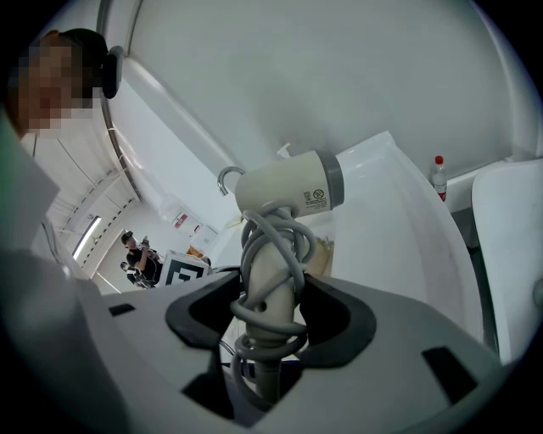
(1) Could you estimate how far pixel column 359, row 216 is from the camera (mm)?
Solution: 248 mm
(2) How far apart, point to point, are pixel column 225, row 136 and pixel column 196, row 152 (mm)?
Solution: 197 mm
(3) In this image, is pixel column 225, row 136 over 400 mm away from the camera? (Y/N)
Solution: Y
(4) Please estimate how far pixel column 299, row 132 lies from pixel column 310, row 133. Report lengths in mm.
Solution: 53 mm
